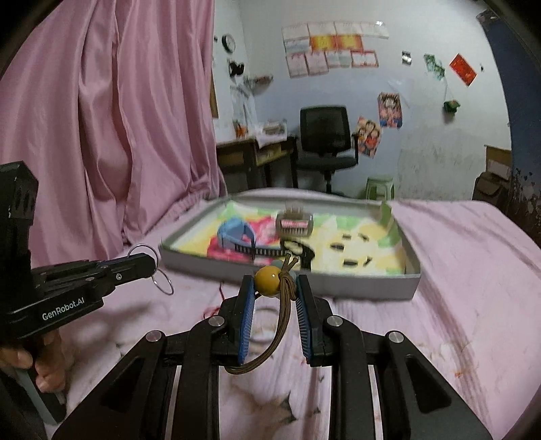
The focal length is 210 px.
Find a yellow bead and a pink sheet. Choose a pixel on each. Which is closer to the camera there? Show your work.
Yellow bead: at (265, 280), depth ≈ 11.0 cm
Pink sheet: at (138, 81), depth ≈ 59.6 cm
Depths: 11.0 < 59.6
Answer: yellow bead
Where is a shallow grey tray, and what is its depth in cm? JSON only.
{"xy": [378, 287], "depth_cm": 19.5}
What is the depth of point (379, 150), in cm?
178.0
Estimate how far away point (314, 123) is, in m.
1.71
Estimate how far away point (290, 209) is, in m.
0.34
